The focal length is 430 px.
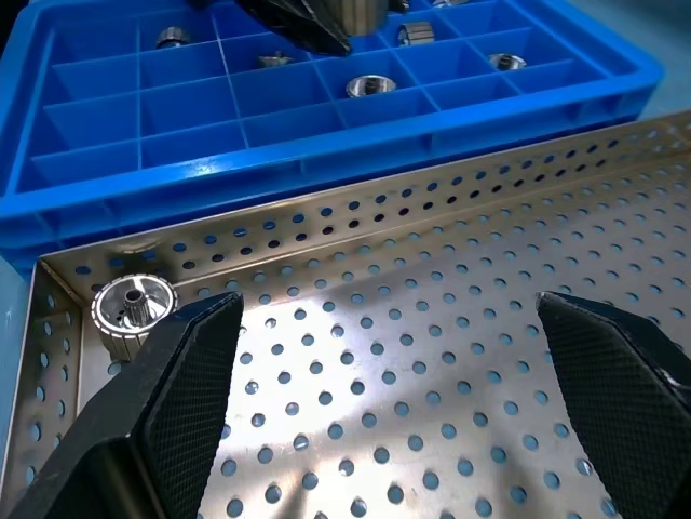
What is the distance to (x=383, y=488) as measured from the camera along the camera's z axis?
16.2 cm

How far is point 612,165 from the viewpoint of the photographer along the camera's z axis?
0.267 metres

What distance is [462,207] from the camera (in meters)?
0.249

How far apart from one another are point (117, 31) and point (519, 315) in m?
0.350

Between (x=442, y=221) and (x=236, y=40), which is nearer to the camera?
(x=442, y=221)

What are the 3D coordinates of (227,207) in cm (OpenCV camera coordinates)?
(-5.4, -2.6, 20.5)

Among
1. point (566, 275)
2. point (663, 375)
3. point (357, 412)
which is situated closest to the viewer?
point (663, 375)

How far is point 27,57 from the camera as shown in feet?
0.883

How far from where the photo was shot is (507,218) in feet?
0.809

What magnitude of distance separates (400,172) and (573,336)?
0.157 metres

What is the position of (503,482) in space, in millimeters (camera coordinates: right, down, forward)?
(63, 85, 162)

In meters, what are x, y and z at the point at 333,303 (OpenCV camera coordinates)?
(-0.003, 0.021, 0.212)

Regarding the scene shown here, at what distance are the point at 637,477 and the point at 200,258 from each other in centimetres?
19.0

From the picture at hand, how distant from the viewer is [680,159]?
27.9 cm

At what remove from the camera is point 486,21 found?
0.348m

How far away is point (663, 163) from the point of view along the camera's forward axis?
27.7 centimetres

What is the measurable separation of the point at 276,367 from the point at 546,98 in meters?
0.197

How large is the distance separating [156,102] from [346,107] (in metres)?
0.123

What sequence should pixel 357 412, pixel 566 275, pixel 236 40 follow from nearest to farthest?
pixel 357 412 < pixel 566 275 < pixel 236 40

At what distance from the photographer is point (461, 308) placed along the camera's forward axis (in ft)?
0.688

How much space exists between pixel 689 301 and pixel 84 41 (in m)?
0.431

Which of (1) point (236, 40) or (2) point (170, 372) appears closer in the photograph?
(2) point (170, 372)
